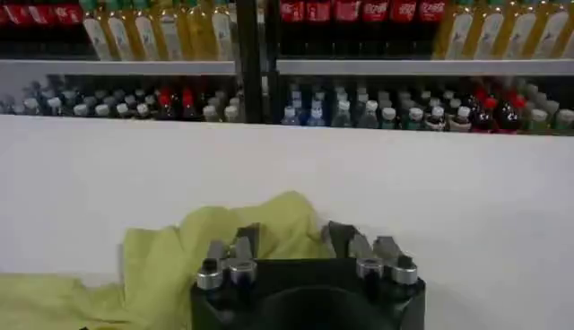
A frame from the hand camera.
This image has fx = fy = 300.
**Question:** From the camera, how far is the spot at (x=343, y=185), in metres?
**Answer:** 0.27 metres

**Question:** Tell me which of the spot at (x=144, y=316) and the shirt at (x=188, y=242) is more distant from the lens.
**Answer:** the shirt at (x=188, y=242)

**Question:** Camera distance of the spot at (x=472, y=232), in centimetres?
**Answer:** 22 centimetres

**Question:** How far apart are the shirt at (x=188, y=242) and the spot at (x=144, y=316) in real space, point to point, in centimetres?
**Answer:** 5 centimetres

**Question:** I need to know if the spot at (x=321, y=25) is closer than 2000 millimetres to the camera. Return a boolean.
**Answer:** true

